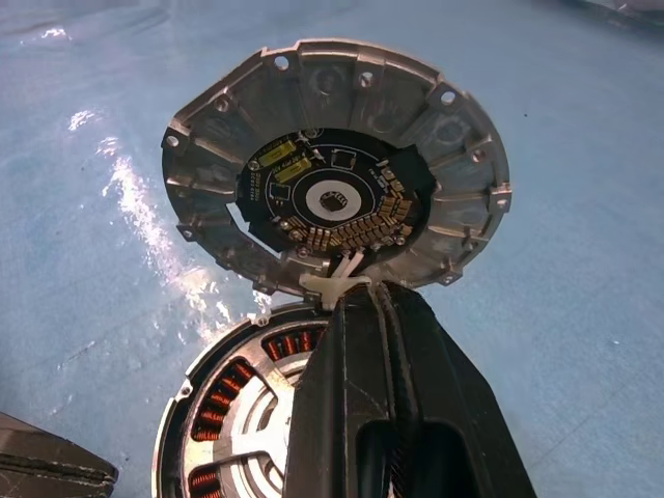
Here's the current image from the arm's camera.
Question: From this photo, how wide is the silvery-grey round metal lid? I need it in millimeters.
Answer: Approx. 86 mm.

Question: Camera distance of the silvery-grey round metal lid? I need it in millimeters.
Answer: Approx. 106 mm.

